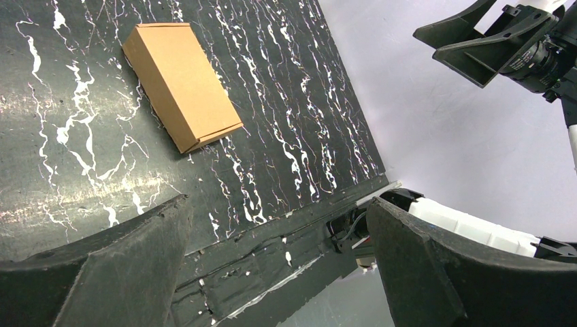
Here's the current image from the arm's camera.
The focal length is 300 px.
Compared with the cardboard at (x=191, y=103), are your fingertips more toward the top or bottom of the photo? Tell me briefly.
The fingertips are closer to the bottom edge than the cardboard at (x=191, y=103).

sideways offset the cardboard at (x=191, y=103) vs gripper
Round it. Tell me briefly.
Probably 13 centimetres left.

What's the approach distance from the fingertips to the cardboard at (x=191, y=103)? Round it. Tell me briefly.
Around 25 centimetres to go.

